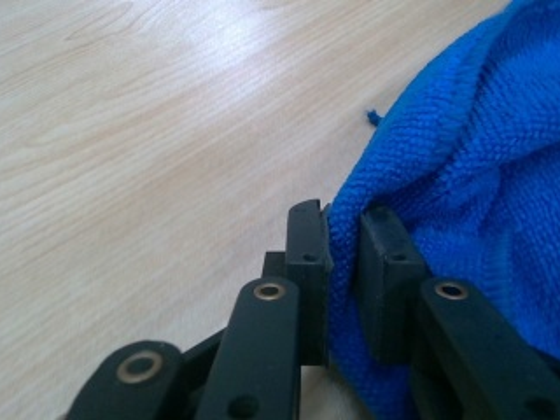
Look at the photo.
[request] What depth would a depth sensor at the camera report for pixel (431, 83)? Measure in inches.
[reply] Approximately 3.7 inches.
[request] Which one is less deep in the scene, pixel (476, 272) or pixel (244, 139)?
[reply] The nearer one is pixel (476, 272).
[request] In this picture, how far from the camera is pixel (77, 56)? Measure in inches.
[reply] Pixel (77, 56) sits about 6.7 inches away.
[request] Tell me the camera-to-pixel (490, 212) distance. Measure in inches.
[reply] 3.7 inches, roughly.
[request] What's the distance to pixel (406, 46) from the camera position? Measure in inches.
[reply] It's about 6.4 inches away.
